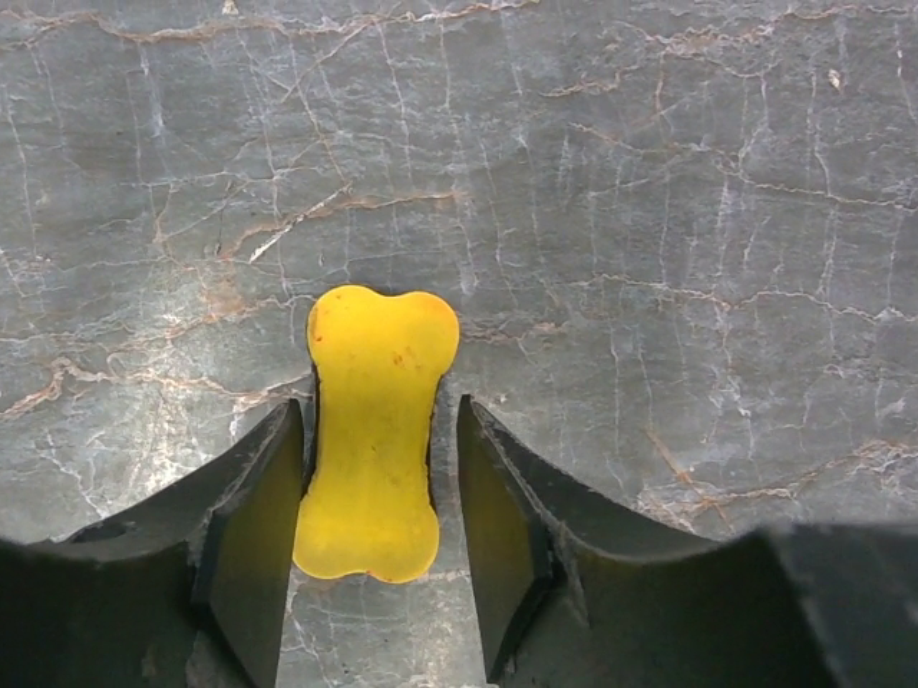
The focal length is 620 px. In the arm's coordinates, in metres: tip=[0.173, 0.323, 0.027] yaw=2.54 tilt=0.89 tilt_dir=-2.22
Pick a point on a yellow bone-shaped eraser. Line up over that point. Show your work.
Yellow bone-shaped eraser: at (379, 337)
Going straight down, the gripper lands at: (380, 415)
Error right in the image ≈ 0.000 m
Error up in the image ≈ 0.018 m
Image right, in the arm's axes = (cos(yaw), sin(yaw)) = (cos(2.54), sin(2.54)) = (-0.824, 0.566)
Image up, in the arm's axes = (-sin(yaw), cos(yaw)) = (-0.566, -0.824)
Move = error right × image right + error up × image up = 0.000 × (-0.824, 0.566) + 0.018 × (-0.566, -0.824) = (-0.010, -0.015) m
New position = tip + move = (0.173, 0.323) + (-0.010, -0.015) = (0.163, 0.308) m
Distance to move = √((-0.010)² + (-0.015)²) = 0.018 m
Already lined up (within 0.02 m)? 0.018 < 0.02, so yes
